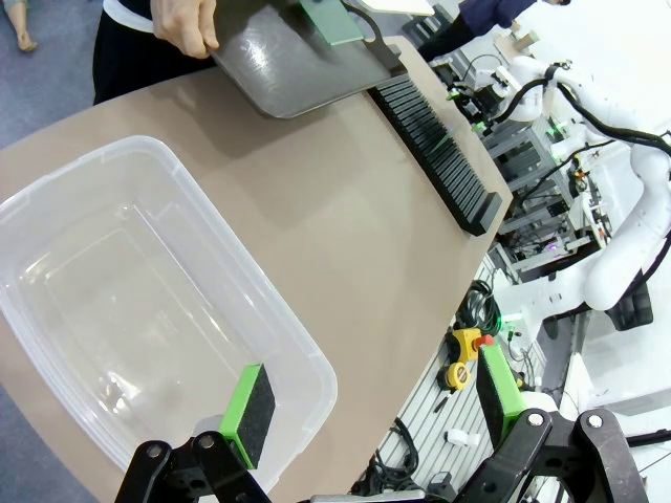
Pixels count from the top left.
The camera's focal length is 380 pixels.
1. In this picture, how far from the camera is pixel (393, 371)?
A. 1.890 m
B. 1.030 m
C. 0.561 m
C
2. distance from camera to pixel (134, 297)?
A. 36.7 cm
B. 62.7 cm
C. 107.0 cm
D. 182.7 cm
A
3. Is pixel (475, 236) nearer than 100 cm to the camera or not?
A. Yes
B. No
A
